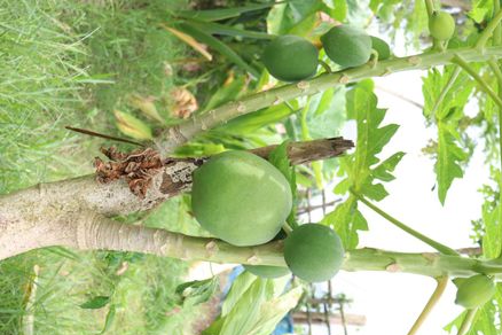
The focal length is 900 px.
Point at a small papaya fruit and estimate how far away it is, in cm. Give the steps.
Location: (241, 197)
Opposite edges: (193, 173), (283, 220)
Size in the image = sqrt((283 - 193)^2 + (220 - 173)^2) = 102 px
True size ≈ 14.7 cm
Distance = focal length * true size / size in the image = 900 * 14.7 / 102 = 129.7 cm
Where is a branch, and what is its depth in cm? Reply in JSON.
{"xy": [316, 87], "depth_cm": 149.9}
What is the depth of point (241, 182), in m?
1.286
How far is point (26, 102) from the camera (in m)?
1.992
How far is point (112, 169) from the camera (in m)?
1.343
